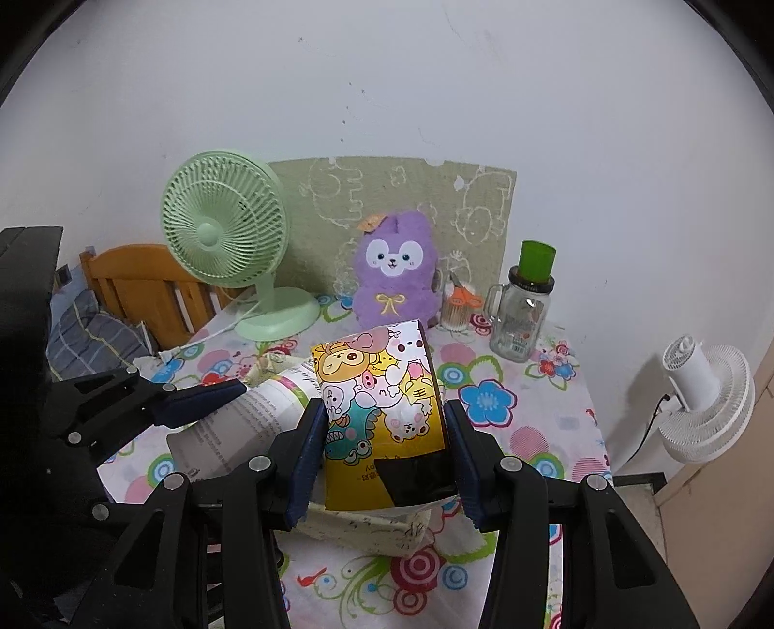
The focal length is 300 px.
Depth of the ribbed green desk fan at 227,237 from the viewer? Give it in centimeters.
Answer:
~34.6 centimeters
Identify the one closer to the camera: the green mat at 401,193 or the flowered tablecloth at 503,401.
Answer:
The flowered tablecloth
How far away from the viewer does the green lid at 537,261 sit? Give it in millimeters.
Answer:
~372 millimeters
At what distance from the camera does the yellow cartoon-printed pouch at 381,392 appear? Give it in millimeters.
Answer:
~110 millimeters
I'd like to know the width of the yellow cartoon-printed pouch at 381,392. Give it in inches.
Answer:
~1.6 inches
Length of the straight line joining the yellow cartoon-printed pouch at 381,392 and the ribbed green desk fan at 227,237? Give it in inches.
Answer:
~13.8 inches
